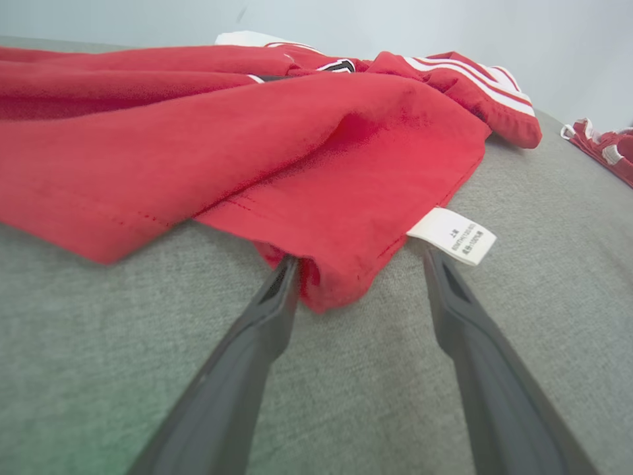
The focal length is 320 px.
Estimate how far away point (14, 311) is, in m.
0.078
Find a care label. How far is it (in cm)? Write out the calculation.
Location: (452, 235)
Opposite edges: (421, 219), (487, 251)
Size in pixels = √((487 − 421)² + (251 − 219)²) = 73 px
Physical size ≈ 3.2 cm
Distance = focal length × physical size / size in pixels = 320 × 3.2 / 73 = 14.0 cm
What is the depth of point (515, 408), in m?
0.059
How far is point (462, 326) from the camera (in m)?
0.077
